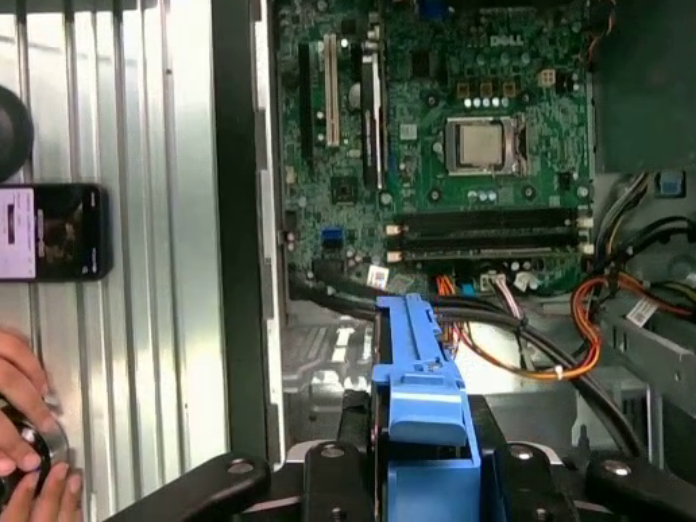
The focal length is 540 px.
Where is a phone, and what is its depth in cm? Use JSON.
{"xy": [16, 232], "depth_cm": 42.3}
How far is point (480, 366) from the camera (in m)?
0.440
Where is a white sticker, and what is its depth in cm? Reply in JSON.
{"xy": [641, 313], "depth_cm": 38.7}
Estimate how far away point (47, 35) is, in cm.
43.5
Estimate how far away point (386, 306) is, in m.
0.234
